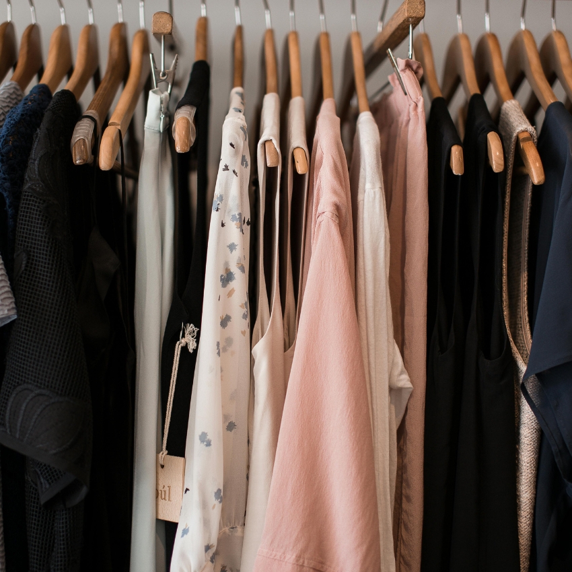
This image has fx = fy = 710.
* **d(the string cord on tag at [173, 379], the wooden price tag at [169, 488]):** 10 cm
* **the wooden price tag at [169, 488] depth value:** 68 cm
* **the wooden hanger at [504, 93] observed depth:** 76 cm
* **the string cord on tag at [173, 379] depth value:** 68 cm
